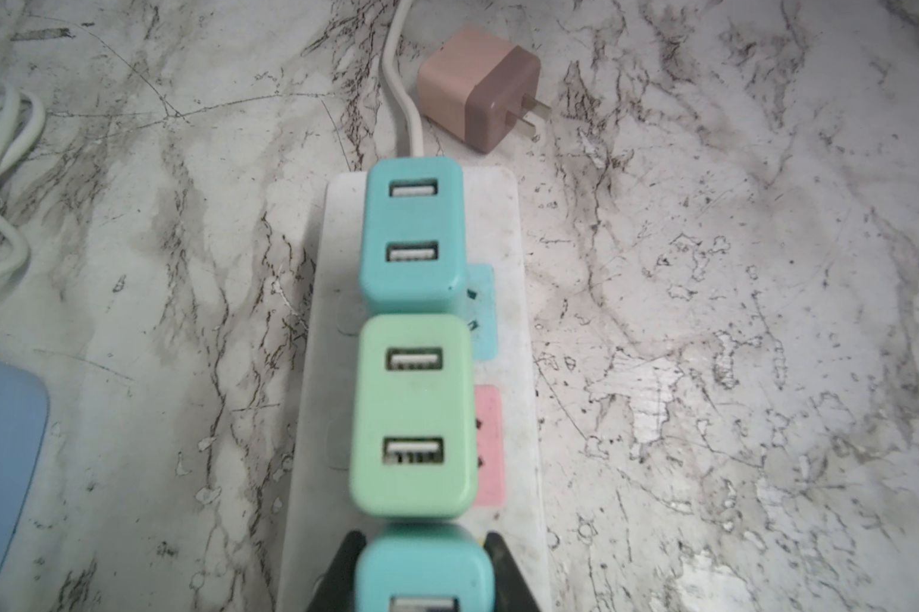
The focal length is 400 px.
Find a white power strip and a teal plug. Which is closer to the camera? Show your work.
White power strip: at (500, 372), depth ≈ 12.3 cm
Teal plug: at (424, 570), depth ≈ 7.0 cm
Comparison: 7.0 < 12.3
Answer: teal plug
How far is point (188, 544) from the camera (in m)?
0.140
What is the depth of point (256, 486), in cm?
14.5
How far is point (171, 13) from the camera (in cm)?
24.0
